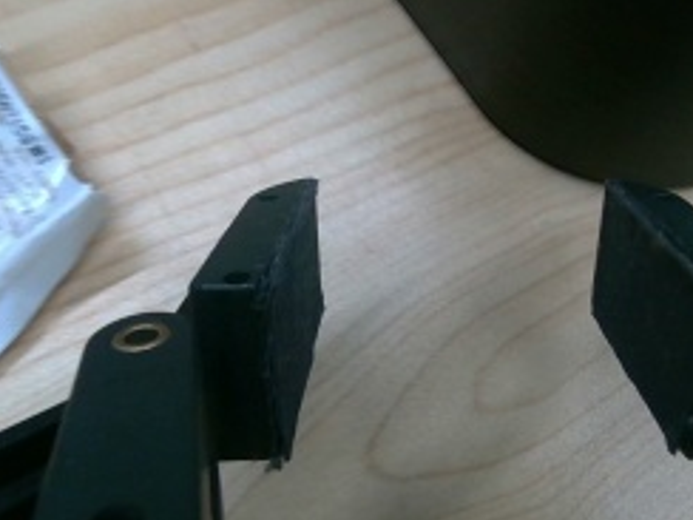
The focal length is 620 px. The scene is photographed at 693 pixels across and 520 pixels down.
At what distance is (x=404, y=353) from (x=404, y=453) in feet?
0.058

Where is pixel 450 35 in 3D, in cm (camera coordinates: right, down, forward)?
(2.3, -5.0, 13.3)

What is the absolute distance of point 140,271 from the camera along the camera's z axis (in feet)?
0.401

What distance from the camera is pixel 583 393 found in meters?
0.109

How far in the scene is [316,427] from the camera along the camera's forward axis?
10.9 centimetres

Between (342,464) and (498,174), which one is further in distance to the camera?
(498,174)

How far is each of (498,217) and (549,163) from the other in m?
0.017

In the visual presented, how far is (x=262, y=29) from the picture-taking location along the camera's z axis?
148mm

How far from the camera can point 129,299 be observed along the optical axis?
0.120 metres

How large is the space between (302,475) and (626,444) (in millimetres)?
57

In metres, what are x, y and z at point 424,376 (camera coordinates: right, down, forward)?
(0.014, 0.021, 0.112)

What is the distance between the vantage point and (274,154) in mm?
133

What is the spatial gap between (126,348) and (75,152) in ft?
0.249

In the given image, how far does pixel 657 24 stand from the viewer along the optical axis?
8.9cm

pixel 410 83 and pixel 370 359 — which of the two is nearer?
pixel 370 359

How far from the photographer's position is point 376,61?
14.3cm

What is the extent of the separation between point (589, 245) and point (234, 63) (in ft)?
0.292

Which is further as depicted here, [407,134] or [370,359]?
[407,134]

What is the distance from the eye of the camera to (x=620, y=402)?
0.355 ft

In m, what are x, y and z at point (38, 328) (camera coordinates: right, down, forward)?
(-0.055, 0.012, 0.118)

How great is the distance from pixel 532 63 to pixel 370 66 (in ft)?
0.141
